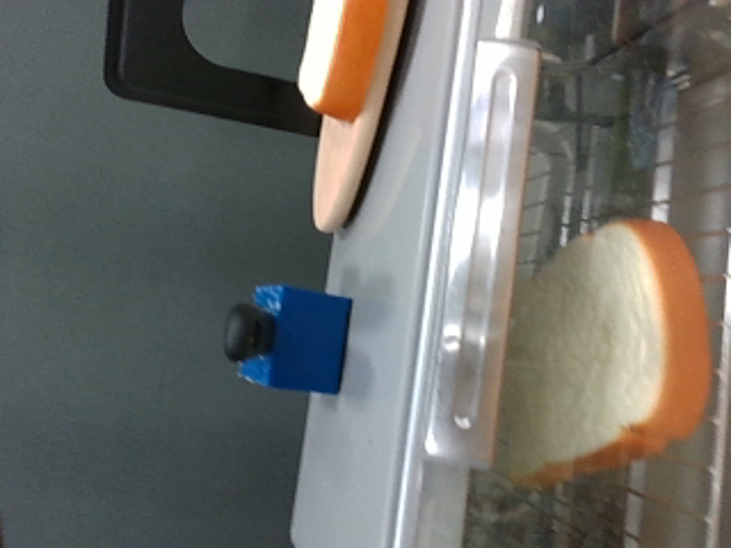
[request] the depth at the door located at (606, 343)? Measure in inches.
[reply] roughly 11.8 inches
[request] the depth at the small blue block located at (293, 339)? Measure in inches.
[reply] roughly 13.5 inches
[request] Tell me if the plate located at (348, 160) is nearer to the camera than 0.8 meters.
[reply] yes
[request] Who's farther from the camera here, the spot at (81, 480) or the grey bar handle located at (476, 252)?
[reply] the spot at (81, 480)
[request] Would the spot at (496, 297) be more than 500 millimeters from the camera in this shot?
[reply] no
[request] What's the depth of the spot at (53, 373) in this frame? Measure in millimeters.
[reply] roughly 572 millimeters
